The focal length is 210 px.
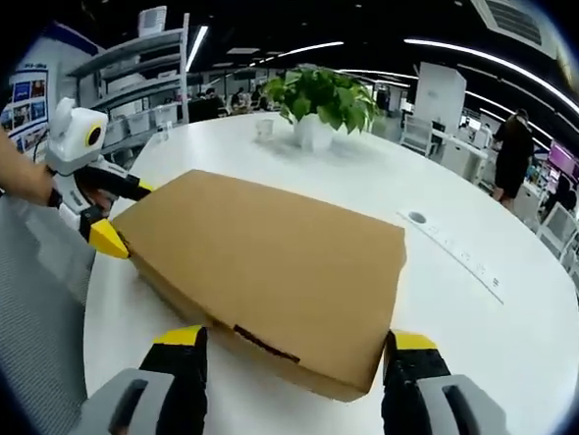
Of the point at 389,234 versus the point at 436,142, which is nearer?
the point at 389,234

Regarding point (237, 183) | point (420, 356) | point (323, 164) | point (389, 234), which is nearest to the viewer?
point (420, 356)

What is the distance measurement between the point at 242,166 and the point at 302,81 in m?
0.309

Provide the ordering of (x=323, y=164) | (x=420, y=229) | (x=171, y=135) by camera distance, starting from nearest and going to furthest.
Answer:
(x=420, y=229) < (x=323, y=164) < (x=171, y=135)

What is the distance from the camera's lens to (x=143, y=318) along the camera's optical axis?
0.177 meters

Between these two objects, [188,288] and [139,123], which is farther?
[139,123]

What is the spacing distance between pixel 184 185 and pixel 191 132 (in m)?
1.036

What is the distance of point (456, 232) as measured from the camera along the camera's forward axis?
335 millimetres

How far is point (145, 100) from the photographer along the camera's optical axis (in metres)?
3.959

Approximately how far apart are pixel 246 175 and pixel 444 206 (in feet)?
1.657

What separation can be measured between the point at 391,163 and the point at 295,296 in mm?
679

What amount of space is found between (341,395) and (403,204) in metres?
0.415

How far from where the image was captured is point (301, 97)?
20.42 inches

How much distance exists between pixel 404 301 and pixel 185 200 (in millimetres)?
279

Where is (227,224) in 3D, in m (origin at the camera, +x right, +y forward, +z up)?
(-0.052, 0.168, -0.005)

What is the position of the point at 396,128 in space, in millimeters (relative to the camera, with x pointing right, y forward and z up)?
(2497, 4098, 2149)

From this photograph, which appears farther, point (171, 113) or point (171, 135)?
point (171, 113)

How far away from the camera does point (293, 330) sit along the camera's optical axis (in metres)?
0.094

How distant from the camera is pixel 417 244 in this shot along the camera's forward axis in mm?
302

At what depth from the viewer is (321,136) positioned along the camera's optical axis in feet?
2.165

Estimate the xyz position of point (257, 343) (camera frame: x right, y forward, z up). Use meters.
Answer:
(-0.016, 0.090, -0.063)

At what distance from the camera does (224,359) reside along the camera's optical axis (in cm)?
15.5

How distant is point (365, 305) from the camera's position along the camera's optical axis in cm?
10.6
